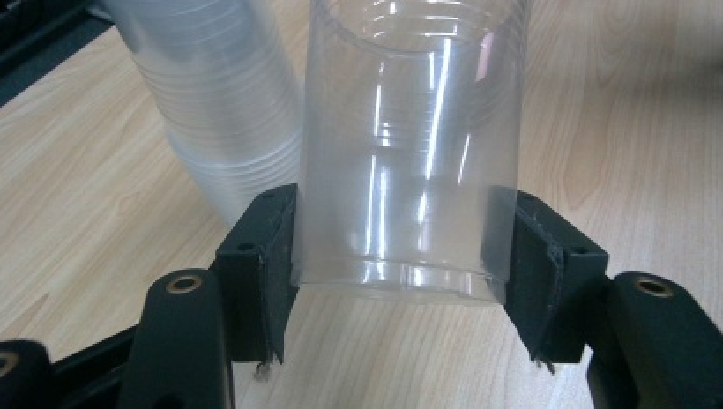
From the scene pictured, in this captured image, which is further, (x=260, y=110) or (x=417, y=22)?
(x=260, y=110)

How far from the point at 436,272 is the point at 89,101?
1.247 ft

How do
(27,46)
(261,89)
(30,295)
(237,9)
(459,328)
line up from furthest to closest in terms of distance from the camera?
(27,46) → (30,295) → (459,328) → (261,89) → (237,9)

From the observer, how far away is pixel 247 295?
2.87 inches

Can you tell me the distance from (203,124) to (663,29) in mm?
397

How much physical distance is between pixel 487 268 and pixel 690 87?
0.328 m

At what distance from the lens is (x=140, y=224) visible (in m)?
0.259

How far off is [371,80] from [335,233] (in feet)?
0.109

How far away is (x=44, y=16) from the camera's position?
150.5 centimetres

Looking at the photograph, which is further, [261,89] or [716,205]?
[716,205]

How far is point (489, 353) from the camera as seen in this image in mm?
200

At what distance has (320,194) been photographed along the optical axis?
0.282ft

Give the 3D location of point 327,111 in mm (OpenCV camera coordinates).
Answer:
(-8, -21, 84)

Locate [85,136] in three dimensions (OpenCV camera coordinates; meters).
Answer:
(-0.229, -0.057, 0.311)

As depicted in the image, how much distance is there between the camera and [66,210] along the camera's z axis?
0.269 m

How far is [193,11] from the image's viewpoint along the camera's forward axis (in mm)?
120

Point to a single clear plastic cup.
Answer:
(411, 150)

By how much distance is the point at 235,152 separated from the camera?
6.27 inches
